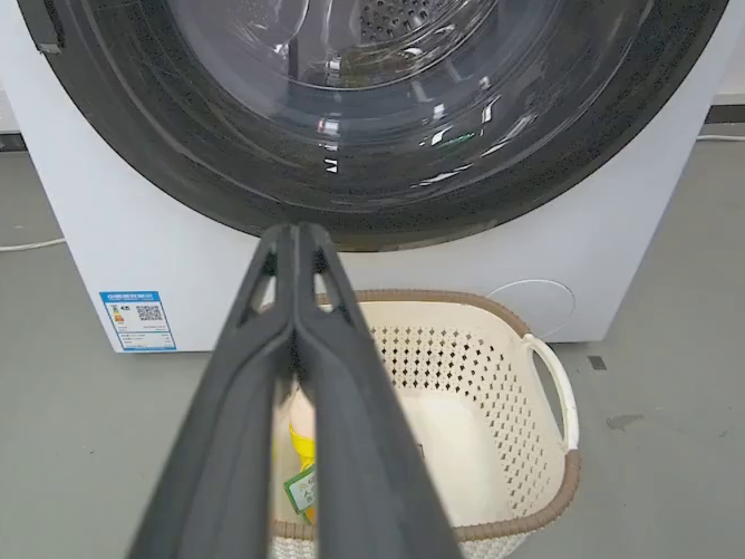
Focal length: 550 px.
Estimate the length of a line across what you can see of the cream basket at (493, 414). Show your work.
Actual size: about 23.2 cm
Endpoints: (443, 292), (541, 527)
Apparent size = sqrt((541 - 443)^2 + (527 - 292)^2) = 255 px
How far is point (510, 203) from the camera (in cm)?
46.6
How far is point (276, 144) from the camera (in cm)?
46.6
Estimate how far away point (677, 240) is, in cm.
84.0
